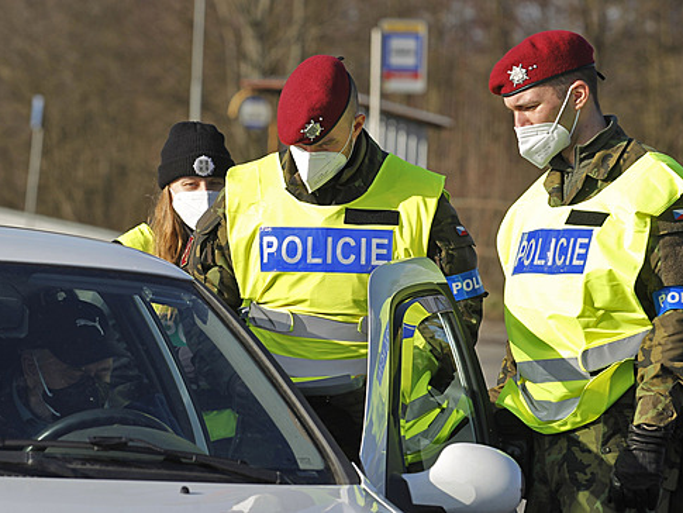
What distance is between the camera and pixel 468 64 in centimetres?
5536

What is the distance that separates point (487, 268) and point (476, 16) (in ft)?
49.2

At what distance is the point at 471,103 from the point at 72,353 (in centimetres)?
4758

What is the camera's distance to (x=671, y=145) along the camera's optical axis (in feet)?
151

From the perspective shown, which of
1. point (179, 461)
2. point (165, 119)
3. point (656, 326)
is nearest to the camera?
point (179, 461)

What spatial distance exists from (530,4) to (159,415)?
147ft

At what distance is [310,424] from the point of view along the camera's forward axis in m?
5.71

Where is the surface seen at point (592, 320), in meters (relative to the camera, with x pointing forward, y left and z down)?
(6.86, -0.68, 0.17)

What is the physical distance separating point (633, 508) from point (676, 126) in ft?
130

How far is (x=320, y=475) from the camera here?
17.6 ft

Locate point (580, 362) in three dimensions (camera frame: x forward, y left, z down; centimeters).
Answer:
(688, -65, 29)

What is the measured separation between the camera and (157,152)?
7159cm

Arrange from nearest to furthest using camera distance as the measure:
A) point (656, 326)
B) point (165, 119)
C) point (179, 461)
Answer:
1. point (179, 461)
2. point (656, 326)
3. point (165, 119)

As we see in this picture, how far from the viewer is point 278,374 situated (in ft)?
19.8

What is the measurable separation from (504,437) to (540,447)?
0.63 ft

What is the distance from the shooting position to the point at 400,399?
5.59m

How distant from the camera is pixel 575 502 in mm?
6899

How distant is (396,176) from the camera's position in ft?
25.8

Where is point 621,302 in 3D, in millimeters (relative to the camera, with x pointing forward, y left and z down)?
(6798, -749, 122)

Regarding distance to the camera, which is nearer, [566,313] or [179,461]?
[179,461]

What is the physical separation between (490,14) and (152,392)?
4566cm

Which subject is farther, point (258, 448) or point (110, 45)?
point (110, 45)
